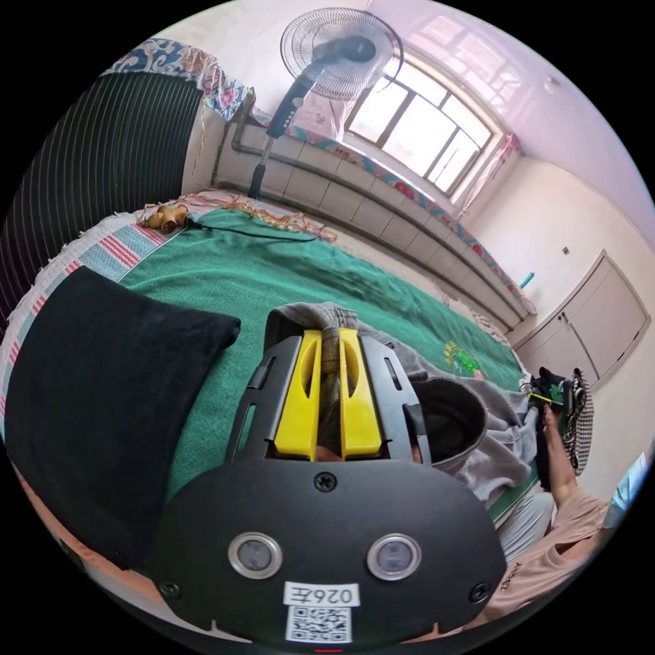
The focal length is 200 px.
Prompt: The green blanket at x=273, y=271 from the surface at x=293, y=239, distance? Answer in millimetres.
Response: 171

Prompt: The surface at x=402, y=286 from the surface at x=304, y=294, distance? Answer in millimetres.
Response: 433

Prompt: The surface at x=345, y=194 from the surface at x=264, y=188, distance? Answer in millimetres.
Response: 570

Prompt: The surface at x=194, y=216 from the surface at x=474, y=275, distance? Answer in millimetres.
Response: 2246

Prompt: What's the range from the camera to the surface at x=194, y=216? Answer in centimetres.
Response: 47.5

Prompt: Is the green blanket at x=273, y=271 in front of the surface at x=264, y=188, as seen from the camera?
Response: Yes.

